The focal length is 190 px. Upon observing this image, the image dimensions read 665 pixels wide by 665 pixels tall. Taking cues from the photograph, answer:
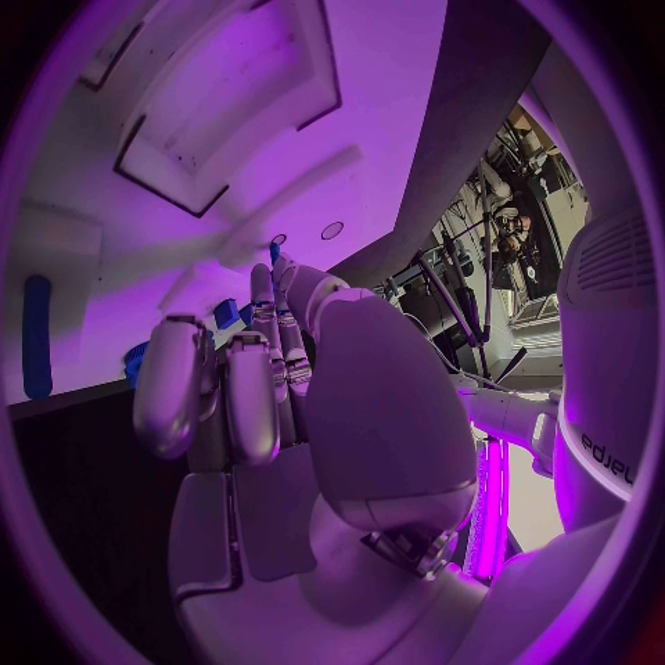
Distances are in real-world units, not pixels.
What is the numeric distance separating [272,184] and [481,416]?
0.524 meters

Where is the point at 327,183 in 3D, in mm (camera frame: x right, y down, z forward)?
(1, -74, 102)

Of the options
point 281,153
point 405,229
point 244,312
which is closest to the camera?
point 281,153

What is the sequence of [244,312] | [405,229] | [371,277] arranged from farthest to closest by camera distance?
1. [371,277]
2. [405,229]
3. [244,312]

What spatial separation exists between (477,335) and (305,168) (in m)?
0.761

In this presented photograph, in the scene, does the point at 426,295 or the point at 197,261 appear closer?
the point at 197,261

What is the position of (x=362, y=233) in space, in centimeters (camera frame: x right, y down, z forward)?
(4.1, -9.0, 19.9)

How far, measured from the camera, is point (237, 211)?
0.092m

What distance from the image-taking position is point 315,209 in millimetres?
119

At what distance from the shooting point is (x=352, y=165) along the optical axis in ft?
0.320

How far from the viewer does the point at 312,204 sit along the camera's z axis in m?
0.113

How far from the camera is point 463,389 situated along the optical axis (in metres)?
0.378

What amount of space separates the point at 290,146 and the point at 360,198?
0.081m

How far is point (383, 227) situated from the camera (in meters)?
0.218

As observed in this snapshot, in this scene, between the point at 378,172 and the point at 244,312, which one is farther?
the point at 244,312

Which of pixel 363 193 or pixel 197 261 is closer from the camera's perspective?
pixel 197 261

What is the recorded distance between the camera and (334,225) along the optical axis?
151 mm

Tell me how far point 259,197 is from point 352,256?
191 mm

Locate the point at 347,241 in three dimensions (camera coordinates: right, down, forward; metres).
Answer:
(0.023, -0.081, 0.198)

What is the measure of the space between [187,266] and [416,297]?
5.154 ft

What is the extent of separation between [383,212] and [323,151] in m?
0.117

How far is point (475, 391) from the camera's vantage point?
0.371 metres

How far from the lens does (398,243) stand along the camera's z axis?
31.8 cm
